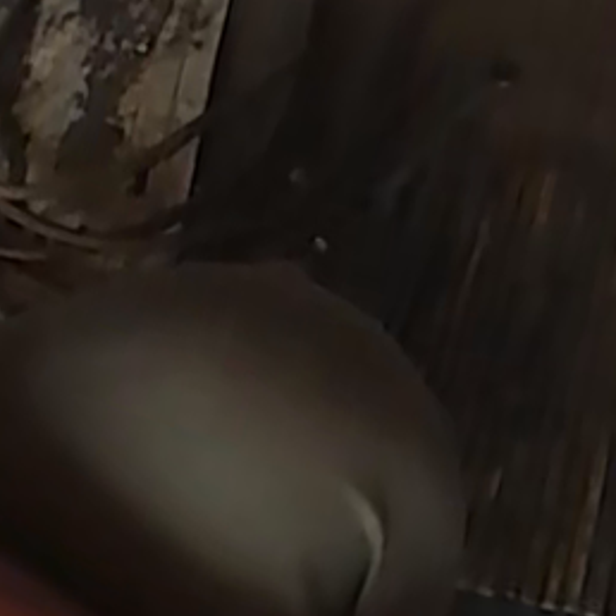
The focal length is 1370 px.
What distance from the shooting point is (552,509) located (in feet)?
2.796

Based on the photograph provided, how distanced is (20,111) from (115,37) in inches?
4.30

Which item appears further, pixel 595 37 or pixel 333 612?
pixel 595 37

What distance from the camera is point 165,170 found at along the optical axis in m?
1.048

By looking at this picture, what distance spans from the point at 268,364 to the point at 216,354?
13 mm

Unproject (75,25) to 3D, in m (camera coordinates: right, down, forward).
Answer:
(-0.201, -0.246, 1.161)

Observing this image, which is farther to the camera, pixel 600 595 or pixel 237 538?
pixel 600 595

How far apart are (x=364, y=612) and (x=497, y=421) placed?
1.862 feet

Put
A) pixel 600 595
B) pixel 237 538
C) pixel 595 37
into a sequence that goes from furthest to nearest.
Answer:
pixel 595 37 > pixel 600 595 > pixel 237 538

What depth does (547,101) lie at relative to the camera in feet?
3.719

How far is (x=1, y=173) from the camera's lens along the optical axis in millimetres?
1045

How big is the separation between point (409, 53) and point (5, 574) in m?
0.784

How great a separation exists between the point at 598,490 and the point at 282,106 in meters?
0.385

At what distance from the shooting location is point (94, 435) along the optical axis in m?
0.326

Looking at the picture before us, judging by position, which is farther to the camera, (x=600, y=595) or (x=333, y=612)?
(x=600, y=595)

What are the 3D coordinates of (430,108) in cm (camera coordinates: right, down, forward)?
(9.1, -15.0, 103.4)

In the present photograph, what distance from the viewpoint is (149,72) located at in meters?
1.140

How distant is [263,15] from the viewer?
115.8cm

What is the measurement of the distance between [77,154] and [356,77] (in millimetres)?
230

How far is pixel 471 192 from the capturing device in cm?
101.8

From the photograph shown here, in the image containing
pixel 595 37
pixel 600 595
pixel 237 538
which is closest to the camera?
pixel 237 538

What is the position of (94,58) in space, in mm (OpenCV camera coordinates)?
(-180, -212, 1138)

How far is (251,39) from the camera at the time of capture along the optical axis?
113.8cm
